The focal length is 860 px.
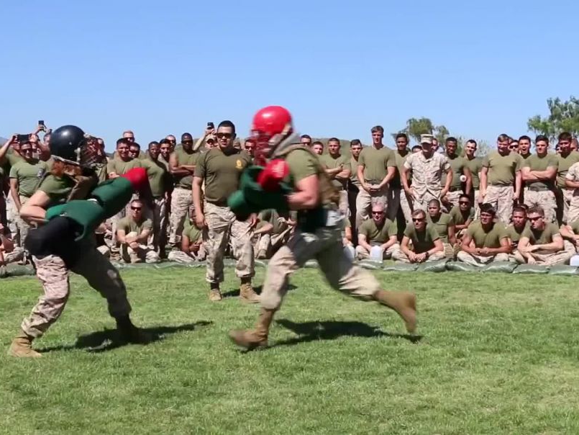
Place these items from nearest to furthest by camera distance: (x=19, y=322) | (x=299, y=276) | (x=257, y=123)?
1. (x=257, y=123)
2. (x=19, y=322)
3. (x=299, y=276)

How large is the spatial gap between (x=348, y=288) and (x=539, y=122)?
2410 inches

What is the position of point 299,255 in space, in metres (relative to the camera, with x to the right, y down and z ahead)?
(0.08, 0.29, 6.58)

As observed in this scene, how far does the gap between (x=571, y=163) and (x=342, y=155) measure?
3.79 m

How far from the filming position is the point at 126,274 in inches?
466

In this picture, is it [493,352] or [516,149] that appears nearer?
[493,352]

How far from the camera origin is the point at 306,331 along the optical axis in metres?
7.48

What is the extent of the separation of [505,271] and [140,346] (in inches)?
234

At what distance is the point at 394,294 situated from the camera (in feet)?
22.3

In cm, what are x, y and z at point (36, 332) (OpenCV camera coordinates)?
(-199, 90, 672)

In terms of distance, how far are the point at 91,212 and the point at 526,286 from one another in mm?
5585

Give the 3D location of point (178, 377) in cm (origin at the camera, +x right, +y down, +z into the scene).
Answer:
(-79, 112, 603)

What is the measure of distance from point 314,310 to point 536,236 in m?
5.19

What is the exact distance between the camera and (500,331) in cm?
733

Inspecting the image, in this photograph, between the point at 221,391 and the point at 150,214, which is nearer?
the point at 221,391

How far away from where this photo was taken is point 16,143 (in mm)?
14112

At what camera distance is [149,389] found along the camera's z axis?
5.74 meters

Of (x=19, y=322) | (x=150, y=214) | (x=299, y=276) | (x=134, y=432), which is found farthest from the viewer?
(x=150, y=214)

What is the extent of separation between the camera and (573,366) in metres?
6.17

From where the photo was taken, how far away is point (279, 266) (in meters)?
6.58

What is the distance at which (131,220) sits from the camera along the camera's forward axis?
1332 cm

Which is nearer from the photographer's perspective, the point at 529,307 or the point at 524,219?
the point at 529,307

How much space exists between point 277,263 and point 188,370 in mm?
1058
